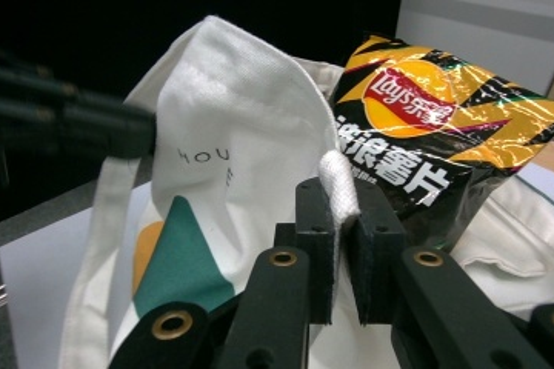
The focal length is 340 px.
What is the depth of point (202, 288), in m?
0.217
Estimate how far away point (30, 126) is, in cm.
16.5
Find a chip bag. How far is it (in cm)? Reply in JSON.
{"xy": [445, 126], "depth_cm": 19.9}
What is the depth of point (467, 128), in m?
0.195
